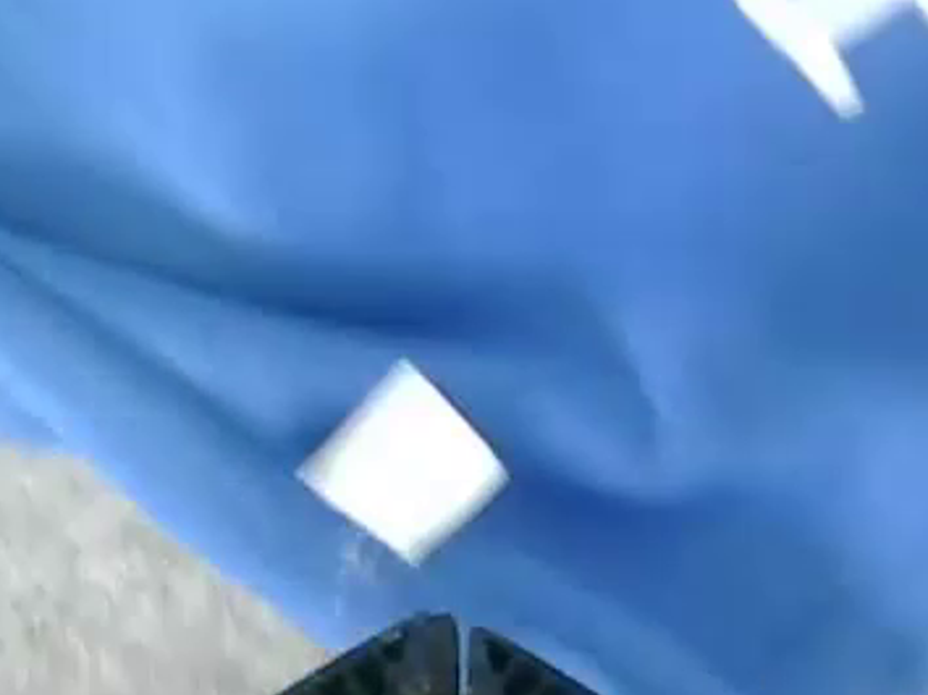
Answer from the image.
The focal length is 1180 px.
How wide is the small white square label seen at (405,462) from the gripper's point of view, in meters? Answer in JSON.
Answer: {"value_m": 0.025}
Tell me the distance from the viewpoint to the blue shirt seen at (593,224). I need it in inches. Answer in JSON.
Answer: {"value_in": 6.4}
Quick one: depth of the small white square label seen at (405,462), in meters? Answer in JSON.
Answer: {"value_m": 0.184}
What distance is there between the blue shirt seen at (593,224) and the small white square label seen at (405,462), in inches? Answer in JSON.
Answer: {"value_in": 1.9}
